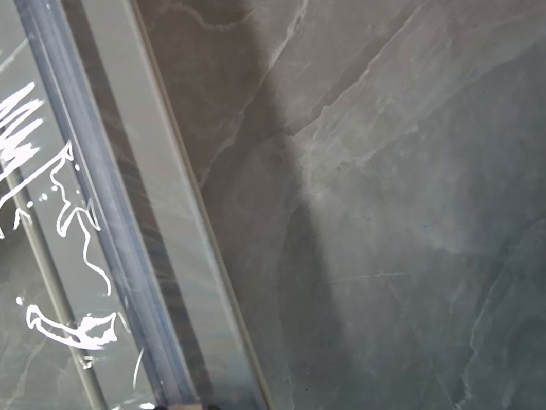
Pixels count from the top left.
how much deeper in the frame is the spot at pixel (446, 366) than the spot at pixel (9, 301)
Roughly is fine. 0.06m.
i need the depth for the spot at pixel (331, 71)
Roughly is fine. 0.17m.
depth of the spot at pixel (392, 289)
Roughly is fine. 0.19m.
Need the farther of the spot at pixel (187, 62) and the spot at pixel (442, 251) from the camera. The spot at pixel (442, 251).
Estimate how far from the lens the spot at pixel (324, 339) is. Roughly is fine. 0.18m.
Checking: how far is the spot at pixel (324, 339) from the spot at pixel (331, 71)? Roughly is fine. 0.12m.
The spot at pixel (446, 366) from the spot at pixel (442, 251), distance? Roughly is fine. 0.05m.
